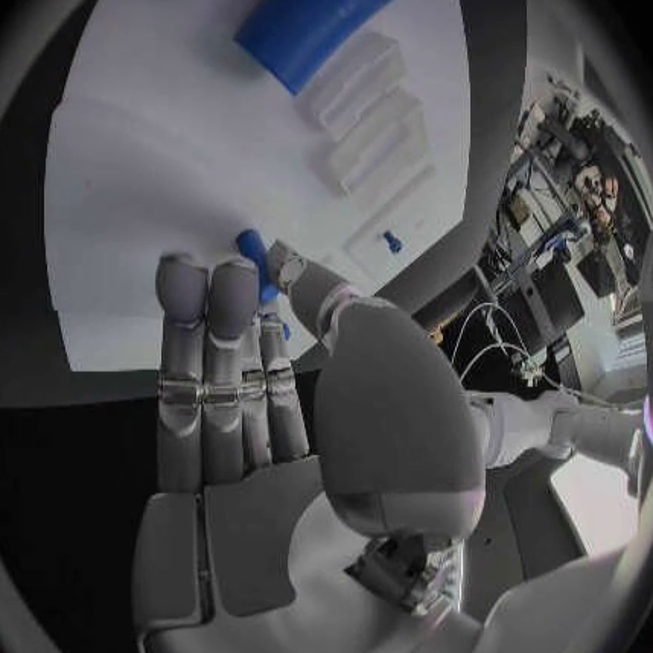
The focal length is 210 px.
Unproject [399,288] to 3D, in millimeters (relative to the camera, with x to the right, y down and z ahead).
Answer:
(150, -63, 405)

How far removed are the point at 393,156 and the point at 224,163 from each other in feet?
0.401

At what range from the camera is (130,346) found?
143mm

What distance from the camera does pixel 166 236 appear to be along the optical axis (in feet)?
0.331

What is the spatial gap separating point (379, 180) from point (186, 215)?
145mm

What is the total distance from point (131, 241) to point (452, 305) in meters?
1.511

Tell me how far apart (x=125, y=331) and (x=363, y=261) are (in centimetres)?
26.0

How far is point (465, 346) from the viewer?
99.12 inches

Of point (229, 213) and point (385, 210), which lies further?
point (385, 210)

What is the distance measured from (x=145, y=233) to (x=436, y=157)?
23.7 cm

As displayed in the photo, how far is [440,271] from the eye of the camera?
0.445m

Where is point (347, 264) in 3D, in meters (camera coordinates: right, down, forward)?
(0.025, -0.057, 0.231)

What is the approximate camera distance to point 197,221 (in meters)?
0.107

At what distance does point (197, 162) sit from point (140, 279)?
0.082m

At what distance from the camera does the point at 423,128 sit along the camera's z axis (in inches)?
4.94

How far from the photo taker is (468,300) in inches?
47.41

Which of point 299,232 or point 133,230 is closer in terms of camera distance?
point 133,230

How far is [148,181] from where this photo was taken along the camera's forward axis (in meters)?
0.072

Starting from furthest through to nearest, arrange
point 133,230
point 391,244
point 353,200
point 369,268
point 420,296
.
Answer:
1. point 420,296
2. point 369,268
3. point 391,244
4. point 353,200
5. point 133,230

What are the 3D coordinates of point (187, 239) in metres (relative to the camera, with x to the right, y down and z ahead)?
(-0.091, -0.048, 0.112)

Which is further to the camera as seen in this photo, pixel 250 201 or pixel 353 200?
pixel 353 200

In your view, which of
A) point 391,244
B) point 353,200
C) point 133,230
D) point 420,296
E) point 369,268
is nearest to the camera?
point 133,230

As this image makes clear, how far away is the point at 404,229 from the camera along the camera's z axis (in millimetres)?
221
